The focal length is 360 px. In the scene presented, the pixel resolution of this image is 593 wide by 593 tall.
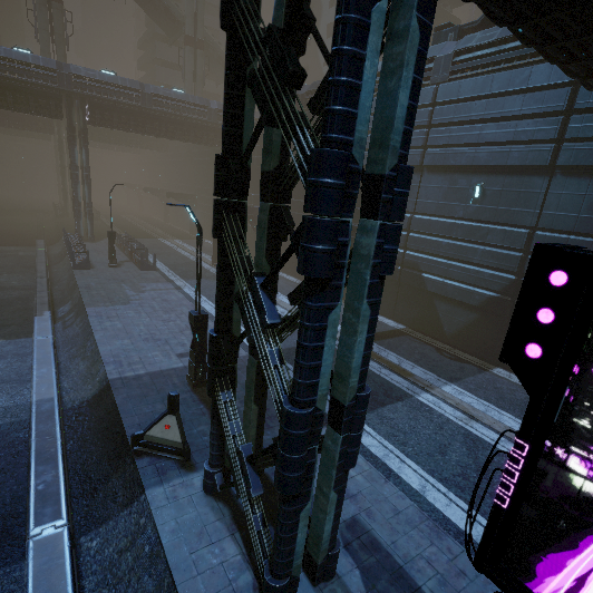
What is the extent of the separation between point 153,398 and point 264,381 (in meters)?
5.11

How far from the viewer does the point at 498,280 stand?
15338 mm

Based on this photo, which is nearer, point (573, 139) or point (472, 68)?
point (573, 139)

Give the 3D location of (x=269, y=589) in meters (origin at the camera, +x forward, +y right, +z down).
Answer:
(5.21, -0.41, 4.42)

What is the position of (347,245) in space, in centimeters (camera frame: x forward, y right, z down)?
(403, 57, -56)

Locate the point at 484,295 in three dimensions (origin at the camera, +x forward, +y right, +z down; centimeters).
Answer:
(1588, 838, 1)

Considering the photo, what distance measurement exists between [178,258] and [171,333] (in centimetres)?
1707

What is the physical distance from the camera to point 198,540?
21.1ft

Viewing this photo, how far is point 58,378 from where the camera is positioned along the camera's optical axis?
12718 mm

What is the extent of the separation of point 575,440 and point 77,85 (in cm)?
3733

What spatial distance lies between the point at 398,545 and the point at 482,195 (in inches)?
572

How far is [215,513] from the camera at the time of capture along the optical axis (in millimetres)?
7022

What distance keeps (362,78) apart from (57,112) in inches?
1380

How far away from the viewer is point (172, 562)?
6.00m

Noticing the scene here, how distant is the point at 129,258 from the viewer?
2816 cm

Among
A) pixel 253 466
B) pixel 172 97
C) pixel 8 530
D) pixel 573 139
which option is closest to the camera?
pixel 253 466

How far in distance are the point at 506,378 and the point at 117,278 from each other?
22185 mm

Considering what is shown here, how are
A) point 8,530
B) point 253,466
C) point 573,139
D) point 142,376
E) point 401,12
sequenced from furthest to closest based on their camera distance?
point 573,139
point 142,376
point 8,530
point 253,466
point 401,12

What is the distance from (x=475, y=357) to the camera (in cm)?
1646

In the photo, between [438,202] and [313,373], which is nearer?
[313,373]

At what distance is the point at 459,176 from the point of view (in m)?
16.8

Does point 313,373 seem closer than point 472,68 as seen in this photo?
Yes

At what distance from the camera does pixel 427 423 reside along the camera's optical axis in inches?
428
